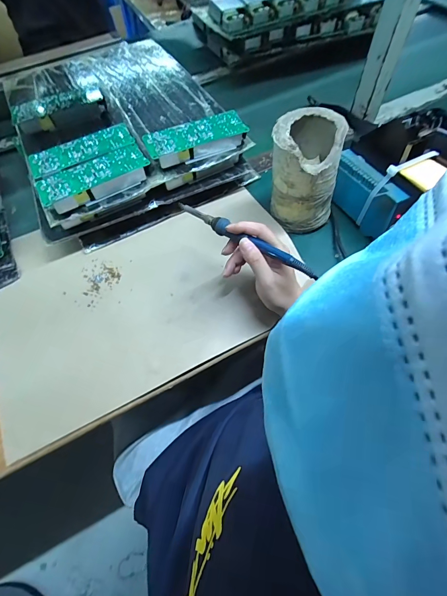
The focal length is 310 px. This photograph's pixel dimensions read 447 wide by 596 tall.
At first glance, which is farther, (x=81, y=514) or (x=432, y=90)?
(x=81, y=514)

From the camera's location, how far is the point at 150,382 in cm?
41.8

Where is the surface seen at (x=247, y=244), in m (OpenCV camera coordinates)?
(0.030, -0.065, 0.379)

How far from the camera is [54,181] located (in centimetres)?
46.5

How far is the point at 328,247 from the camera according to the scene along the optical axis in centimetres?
52.0

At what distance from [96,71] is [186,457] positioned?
0.789m

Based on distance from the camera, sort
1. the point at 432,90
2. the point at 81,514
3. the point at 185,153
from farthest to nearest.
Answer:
the point at 81,514, the point at 432,90, the point at 185,153

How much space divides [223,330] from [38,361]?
10.60 inches

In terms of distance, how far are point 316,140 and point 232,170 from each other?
0.150 m

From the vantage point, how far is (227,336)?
0.436 meters

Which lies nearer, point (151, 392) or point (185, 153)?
point (151, 392)

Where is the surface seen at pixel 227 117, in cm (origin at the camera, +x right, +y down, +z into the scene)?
(0.7, -30.1, 52.0)

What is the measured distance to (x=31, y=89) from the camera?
0.654 m

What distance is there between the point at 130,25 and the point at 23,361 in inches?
51.90

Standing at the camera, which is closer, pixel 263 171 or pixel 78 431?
pixel 78 431

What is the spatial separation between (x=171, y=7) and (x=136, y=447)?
4.602 ft

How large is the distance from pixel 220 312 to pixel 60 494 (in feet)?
2.721

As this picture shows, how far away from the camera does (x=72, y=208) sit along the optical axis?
1.513 ft

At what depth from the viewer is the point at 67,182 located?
461 millimetres

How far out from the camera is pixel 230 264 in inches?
16.62

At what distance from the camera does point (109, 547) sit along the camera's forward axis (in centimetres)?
92.6

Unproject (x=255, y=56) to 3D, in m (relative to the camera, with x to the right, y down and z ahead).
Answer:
(0.082, -0.611, 0.791)

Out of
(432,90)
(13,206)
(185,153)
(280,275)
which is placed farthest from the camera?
(432,90)
